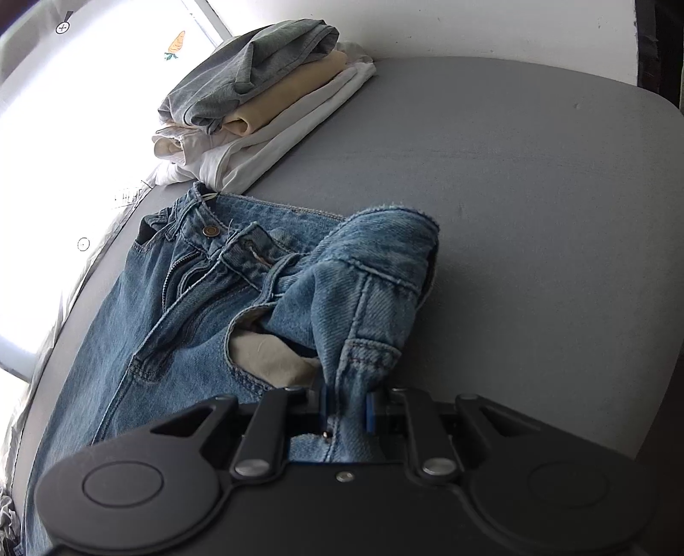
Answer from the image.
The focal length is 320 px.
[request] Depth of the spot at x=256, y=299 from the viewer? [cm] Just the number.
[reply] 20.5
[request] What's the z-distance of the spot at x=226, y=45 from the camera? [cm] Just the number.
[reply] 30.5
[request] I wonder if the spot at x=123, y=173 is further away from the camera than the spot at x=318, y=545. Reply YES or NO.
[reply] YES.
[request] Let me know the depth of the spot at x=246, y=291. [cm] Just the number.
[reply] 21.2
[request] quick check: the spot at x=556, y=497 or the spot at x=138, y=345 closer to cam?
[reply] spot at x=556, y=497
